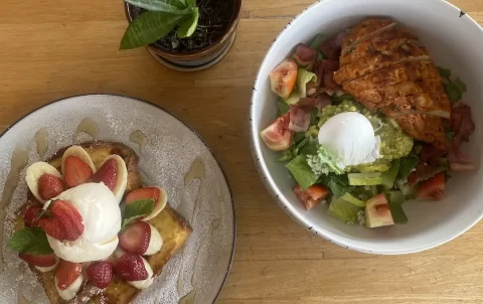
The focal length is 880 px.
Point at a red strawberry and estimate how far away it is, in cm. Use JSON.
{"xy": [61, 220], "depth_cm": 82.8}
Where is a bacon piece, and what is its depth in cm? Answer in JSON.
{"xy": [462, 123], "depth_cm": 88.4}
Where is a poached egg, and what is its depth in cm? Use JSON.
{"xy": [350, 139], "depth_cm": 85.0}
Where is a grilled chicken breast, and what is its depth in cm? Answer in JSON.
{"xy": [394, 79], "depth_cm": 86.8}
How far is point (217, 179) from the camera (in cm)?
90.7
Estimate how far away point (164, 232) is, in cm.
90.2
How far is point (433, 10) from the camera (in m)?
0.853
